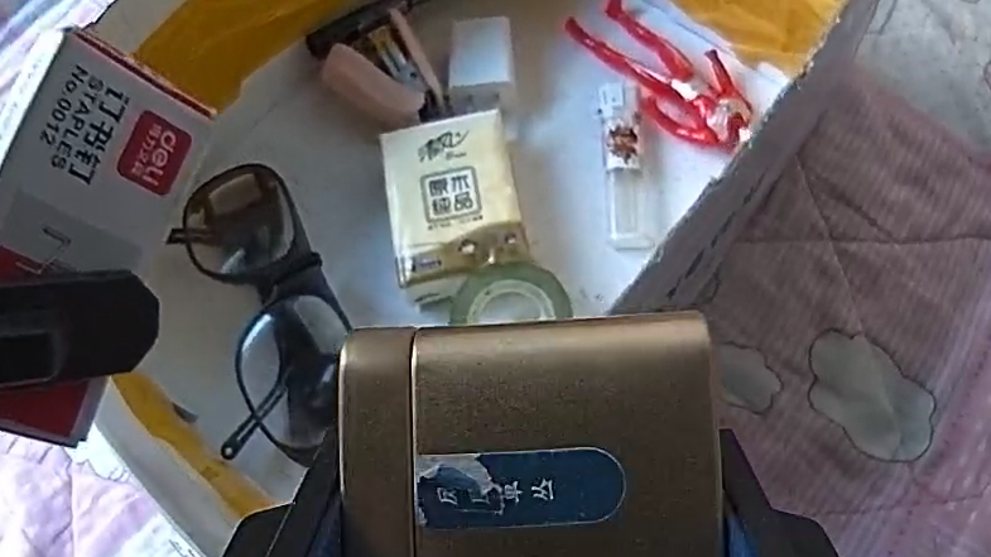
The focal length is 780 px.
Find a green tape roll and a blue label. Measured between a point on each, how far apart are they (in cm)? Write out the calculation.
Green tape roll: pixel (518, 292), depth ~ 30.1 cm
Blue label: pixel (524, 486), depth ~ 9.7 cm
Offset across the image ~ 1.3 cm
Depth offset = 30.1 - 9.7 = 20.4 cm
Straight-line distance = sqrt(offset across the image**2 + depth offset**2) = sqrt(1.3**2 + 20.4**2) = 20.4 cm
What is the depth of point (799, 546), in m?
0.088
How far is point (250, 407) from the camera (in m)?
0.293
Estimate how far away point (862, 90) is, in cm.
36.3
